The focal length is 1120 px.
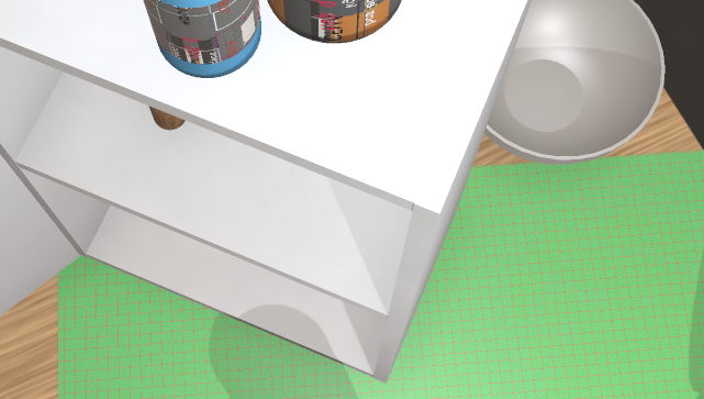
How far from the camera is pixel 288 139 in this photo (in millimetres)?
500

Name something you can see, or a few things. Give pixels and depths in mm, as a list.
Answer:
- bowl (578,73): 1023 mm

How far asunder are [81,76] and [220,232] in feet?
0.739

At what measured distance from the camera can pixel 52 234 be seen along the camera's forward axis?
88.5 centimetres

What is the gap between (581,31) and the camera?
101.7 cm

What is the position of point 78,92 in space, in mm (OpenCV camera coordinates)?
(-184, -72, 752)

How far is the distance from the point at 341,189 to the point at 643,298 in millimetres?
355

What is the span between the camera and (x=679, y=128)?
1.014 metres

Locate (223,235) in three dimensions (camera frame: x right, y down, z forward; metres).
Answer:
(-0.083, 0.023, 0.723)

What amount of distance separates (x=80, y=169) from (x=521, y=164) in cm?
42.2

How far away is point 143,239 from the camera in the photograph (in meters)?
0.959

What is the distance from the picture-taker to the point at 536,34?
1.025 metres

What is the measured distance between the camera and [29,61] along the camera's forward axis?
27.48 inches

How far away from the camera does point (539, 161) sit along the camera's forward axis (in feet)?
3.069

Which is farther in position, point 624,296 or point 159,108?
point 624,296

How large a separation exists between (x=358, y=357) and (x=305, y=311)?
0.059 meters
